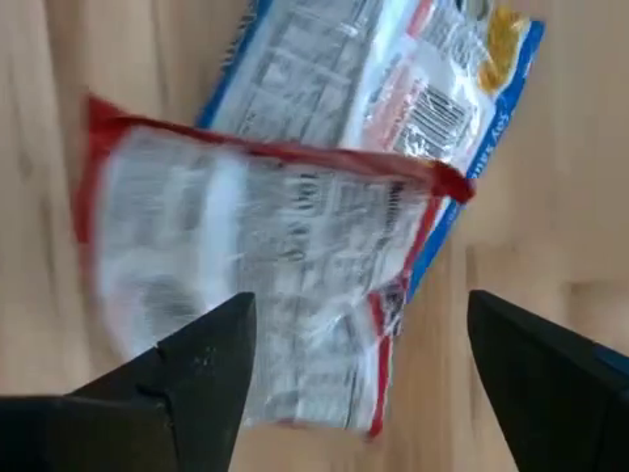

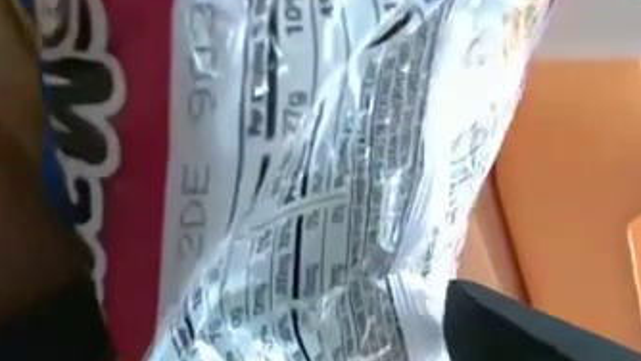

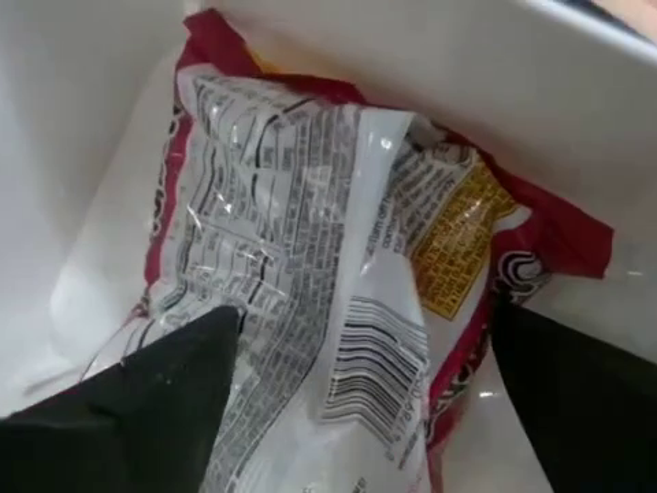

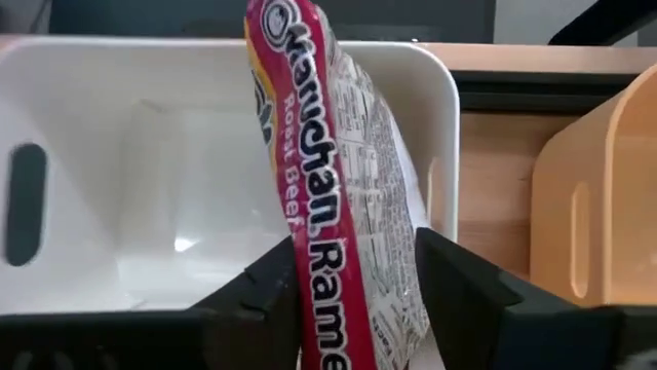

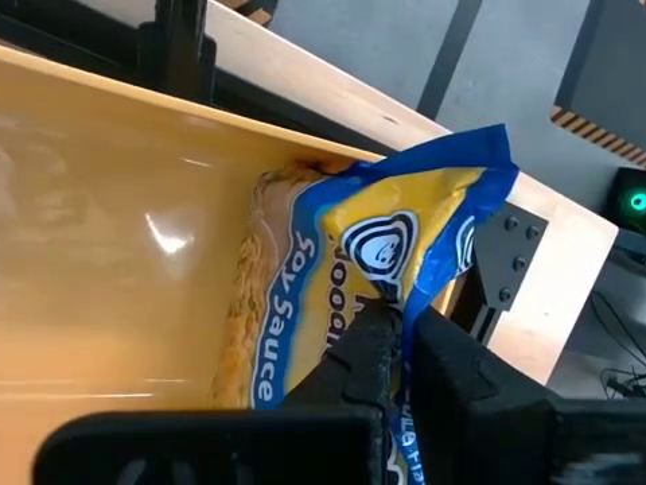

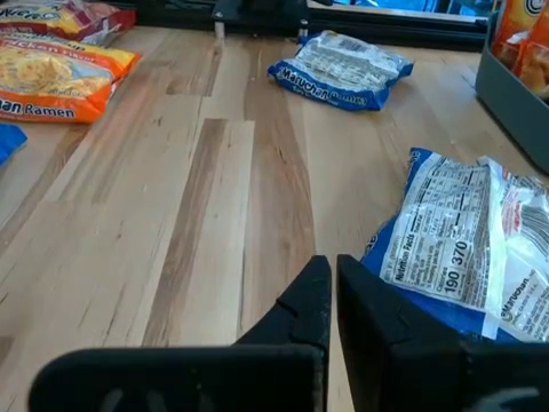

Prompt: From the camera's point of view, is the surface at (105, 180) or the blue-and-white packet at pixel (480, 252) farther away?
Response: The surface at (105, 180).

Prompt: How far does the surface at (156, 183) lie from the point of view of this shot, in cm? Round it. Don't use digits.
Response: Twenty-seven centimetres.

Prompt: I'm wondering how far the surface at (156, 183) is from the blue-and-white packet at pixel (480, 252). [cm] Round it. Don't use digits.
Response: Twenty-one centimetres.

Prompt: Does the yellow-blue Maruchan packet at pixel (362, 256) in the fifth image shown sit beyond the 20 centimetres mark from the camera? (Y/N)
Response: N.

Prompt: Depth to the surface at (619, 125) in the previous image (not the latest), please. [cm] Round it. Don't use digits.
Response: One hundred fifty-four centimetres.

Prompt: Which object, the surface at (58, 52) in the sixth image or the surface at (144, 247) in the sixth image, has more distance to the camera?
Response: The surface at (58, 52) in the sixth image.

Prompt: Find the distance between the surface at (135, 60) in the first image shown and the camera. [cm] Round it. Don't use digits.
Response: Eighteen centimetres.

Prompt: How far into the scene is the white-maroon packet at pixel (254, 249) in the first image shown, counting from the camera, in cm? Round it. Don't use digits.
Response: Fifteen centimetres.

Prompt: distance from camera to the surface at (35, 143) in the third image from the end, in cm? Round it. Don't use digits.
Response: Fifteen centimetres.

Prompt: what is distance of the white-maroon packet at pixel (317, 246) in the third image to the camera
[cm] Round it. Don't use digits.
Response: Nine centimetres.

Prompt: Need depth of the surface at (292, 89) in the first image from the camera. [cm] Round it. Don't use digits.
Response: Fifteen centimetres.

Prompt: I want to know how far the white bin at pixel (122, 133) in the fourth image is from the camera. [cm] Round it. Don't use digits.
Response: Twenty centimetres.

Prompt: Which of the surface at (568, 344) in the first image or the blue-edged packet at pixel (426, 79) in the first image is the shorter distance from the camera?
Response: The surface at (568, 344) in the first image.

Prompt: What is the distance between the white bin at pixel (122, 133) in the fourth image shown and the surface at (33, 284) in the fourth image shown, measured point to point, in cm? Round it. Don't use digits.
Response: Nine centimetres.

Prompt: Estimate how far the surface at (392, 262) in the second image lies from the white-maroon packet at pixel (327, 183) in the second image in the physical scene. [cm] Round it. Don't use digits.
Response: Two centimetres.

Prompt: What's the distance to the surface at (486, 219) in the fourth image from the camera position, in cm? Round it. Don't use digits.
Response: Twenty centimetres.

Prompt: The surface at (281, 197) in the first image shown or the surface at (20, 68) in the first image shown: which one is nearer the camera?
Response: The surface at (281, 197) in the first image shown.

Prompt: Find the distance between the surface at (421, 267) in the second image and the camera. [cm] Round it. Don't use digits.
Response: Ten centimetres.

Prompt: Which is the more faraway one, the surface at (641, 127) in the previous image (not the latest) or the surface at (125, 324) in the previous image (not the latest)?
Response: The surface at (641, 127) in the previous image (not the latest).

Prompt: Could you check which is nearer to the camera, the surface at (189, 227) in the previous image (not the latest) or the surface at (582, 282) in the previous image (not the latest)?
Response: The surface at (189, 227) in the previous image (not the latest).

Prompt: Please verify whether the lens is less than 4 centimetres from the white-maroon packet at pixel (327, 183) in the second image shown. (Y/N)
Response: N.

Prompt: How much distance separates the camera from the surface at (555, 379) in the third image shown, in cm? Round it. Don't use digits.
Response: Eight centimetres.

